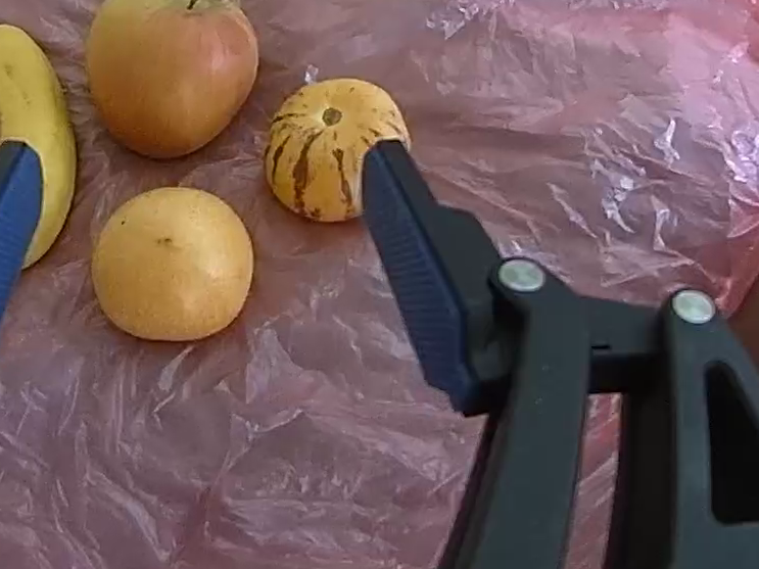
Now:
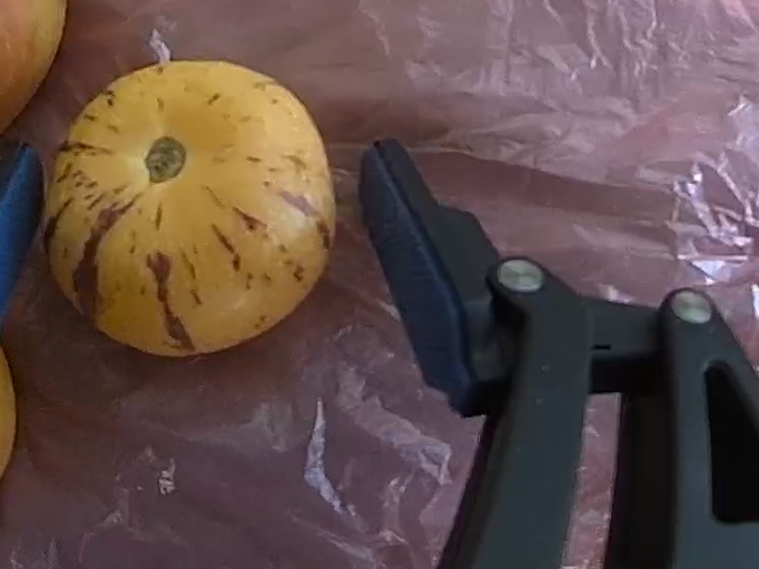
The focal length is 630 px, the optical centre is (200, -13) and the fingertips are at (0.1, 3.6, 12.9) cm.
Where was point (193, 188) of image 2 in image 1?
[348, 124]
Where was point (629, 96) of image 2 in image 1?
[559, 96]
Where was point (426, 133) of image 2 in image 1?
[448, 117]
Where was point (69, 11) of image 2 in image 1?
[259, 65]
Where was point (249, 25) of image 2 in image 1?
[354, 68]
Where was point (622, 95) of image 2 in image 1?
[554, 95]
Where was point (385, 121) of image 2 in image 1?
[424, 112]
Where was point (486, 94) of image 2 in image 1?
[479, 96]
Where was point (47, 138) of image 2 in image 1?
[240, 133]
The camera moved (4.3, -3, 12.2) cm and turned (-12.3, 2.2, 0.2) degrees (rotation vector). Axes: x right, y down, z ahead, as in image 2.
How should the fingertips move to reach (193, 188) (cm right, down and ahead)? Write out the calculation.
Same point in image 1: (348, 124)
Lens distortion: small
Without the rotation = (348, 124) rotated by (12.3, -2.2, -0.2) degrees = (320, -14)
Disparity in y = -14 - 188 = -202 px
Pixels from centre = -14 - (-13) = -1 px
Depth = (focal length * move down - pixels from centre * move ahead) / disparity = (630 * (-3) - (-1) * 12.2) / (-202) = (-1890 - (-12.2)) / (-202) = -1877.8 / (-202) = 9.3 cm
Right of the camera = (x - centre x) * depth / focal length = (193 - 200) * 9.3 / 630 = -0.1 cm
Down from the camera = (y - centre y) * depth / focal length = (188 - (-13)) * 9.3 / 630 = 3.0 cm
From the fingertips = (right, down, depth) - fingertips = (-0.1, 3.0, 9.3) - (0.1, 3.6, 12.9) = (-0.2, -0.6, -3.6) cm
Would the fingertips close on that exact spot? maybe
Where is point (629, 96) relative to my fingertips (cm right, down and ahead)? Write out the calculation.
Same point in image 1: (559, 96)
Lens distortion: noticeable, but triangulation still works here
Without the rotation = (559, 96) rotated by (12.3, -2.2, -0.2) degrees = (523, -42)
Disparity in y = -42 - 96 = -138 px
Pixels from centre = -42 - (-13) = -29 px
Depth = (focal length * move down - pixels from centre * move ahead) / disparity = (630 * (-3) - (-29) * 12.2) / (-138) = (-1890 - (-353.8)) / (-138) = -1536.2 / (-138) = 11.1 cm
Right of the camera: about 9.2 cm
Down from the camera: about 2.4 cm
From the fingertips = (right, down, depth) - fingertips = (9.2, 2.4, 11.1) - (0.1, 3.6, 12.9) = (9.1, -1.2, -1.8) cm
Would the fingertips close on that exact spot? no
